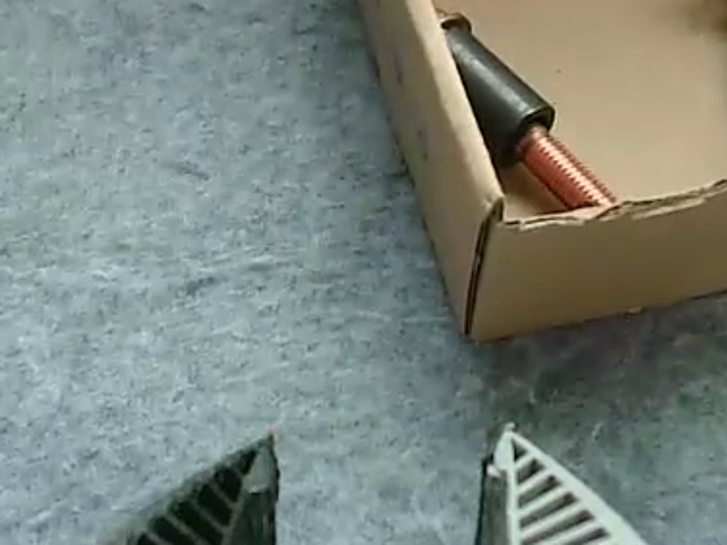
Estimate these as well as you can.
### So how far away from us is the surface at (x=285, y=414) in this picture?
around 0.189 metres

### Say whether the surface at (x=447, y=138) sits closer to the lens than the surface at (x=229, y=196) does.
yes

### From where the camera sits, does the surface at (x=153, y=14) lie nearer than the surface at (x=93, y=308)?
no

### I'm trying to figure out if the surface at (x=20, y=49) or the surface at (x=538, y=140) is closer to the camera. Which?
the surface at (x=538, y=140)

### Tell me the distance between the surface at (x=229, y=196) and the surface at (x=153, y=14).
around 0.073 metres

